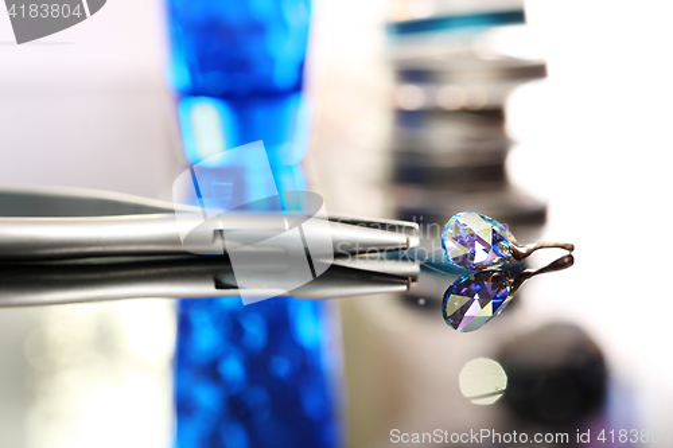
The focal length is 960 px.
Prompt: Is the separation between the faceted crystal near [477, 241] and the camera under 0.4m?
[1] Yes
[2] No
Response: 1

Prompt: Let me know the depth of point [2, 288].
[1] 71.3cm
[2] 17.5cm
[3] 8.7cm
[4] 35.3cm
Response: 2

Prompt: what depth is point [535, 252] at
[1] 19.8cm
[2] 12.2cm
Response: 1

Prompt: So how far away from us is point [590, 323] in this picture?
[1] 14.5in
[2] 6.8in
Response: 2

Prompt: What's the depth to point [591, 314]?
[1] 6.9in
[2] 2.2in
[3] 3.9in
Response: 1

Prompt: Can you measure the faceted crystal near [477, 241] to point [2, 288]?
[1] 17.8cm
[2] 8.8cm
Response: 2

